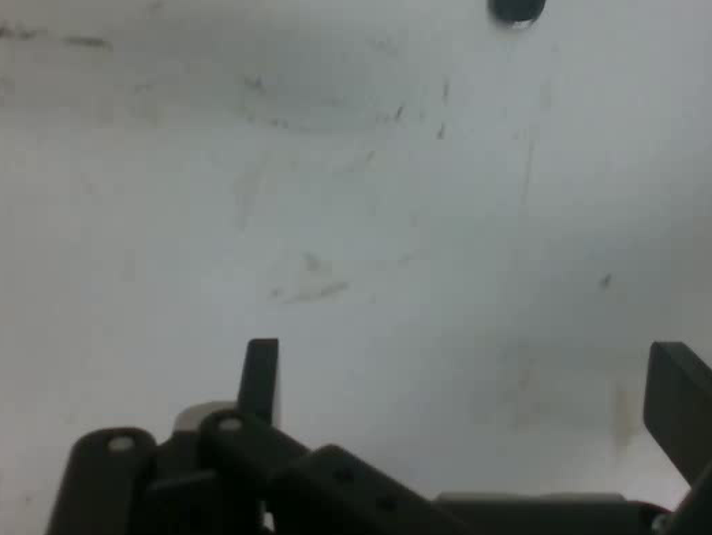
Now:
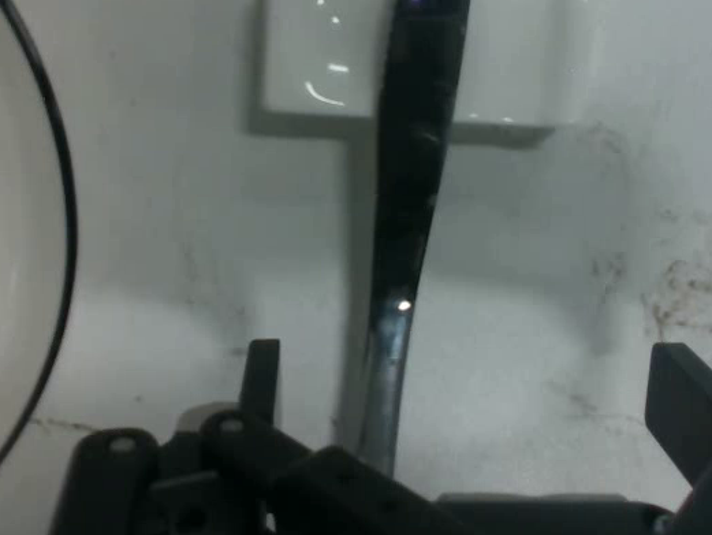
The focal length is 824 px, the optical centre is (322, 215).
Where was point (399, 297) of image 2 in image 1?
out of view
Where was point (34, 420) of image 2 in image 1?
out of view
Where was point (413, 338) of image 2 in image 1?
out of view
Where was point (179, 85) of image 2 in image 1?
out of view
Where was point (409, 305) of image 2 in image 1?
out of view
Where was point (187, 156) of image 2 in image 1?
out of view
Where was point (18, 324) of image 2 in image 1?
out of view
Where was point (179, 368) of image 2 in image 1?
out of view
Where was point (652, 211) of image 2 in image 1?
out of view
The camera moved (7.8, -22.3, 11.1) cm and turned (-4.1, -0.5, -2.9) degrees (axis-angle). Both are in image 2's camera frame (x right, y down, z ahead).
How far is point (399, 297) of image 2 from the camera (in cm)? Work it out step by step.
Match in image 1: out of view, so can't triangulate
Estimated depth ≈ 20.9 cm
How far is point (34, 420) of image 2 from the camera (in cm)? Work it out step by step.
Match in image 1: out of view, so can't triangulate
Estimated depth ≈ 21.8 cm
